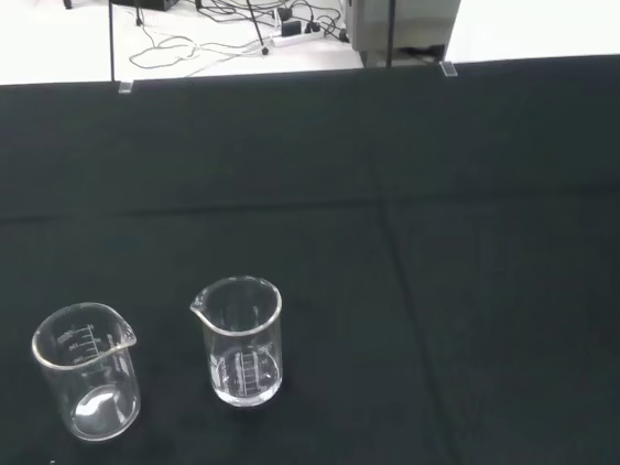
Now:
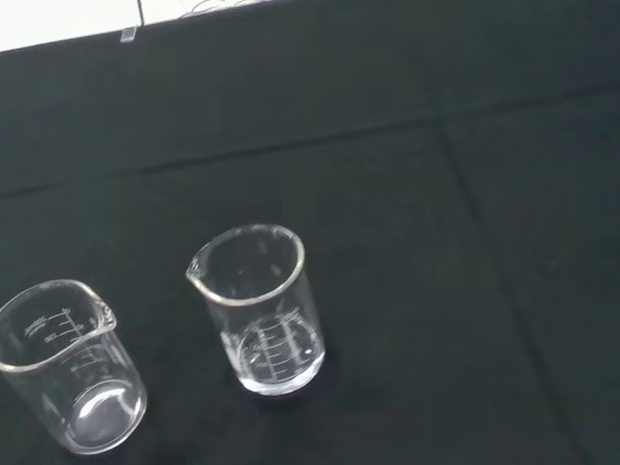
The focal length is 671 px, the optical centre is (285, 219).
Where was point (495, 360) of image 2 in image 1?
[407, 395]
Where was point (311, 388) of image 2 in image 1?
[270, 404]
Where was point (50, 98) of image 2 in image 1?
[54, 136]
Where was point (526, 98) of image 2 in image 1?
[451, 194]
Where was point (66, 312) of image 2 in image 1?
[90, 328]
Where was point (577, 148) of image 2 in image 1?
[484, 239]
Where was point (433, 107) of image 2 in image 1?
[379, 190]
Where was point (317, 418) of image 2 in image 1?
[274, 426]
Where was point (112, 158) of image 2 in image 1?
[111, 198]
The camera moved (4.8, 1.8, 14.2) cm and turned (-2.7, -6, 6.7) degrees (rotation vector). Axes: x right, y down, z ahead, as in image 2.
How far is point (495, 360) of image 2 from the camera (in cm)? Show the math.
In image 1: (407, 395)
Lens distortion: small
Corrected for the turn = (407, 395) rotated by (2.7, 6, -6.7) degrees = (498, 346)
Parallax in y = 346 - 360 = -14 px
Pixels from centre = 346 - 219 = 127 px
Depth = (focal length * move down - pixels from centre * move ahead) / parallax = (671 * 1.8 - 127 * 14.2) / (-14) = (1207.8 - 1803.4) / (-14) = -595.6 / (-14) = 42.5 cm
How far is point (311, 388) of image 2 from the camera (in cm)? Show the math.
In image 1: (270, 404)
Lens distortion: small
Corrected for the turn = (270, 404) rotated by (2.7, 6, -6.7) degrees = (360, 368)
Parallax in x = 360 - 311 = 49 px
Pixels from centre = 360 - 285 = 75 px
Depth = (focal length * move right - pixels from centre * move ahead) / parallax = (671 * 4.8 - 75 * 14.2) / 49 = (3220.8 - 1065) / 49 = 2155.8 / 49 = 44.0 cm
